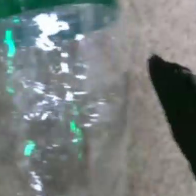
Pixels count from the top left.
Work out how far point (159,92) is from the camera's viewpoint. (Unit: cm) No need to be exact.
13 centimeters

How far apart, point to point, are point (140,159) and point (176,159) in cm? No need to be exact.
2 centimeters

Given point (176,159) and point (9,165), return the one farther from the camera.
Point (176,159)

depth from camera for point (134,93)
(Unit: cm) No need to be exact.
14 centimeters

Does point (145,98) appear closer to the camera than point (184,109) in this picture? (Y/N)
N

Please report the distance between the lens and point (140,159). (Unit: cm) No need to be exact.
14 centimeters

